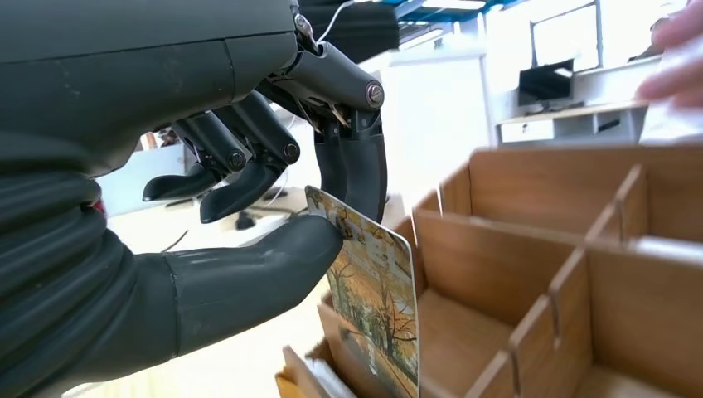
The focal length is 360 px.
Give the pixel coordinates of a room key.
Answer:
[374,292]

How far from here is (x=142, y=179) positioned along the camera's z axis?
147.6cm
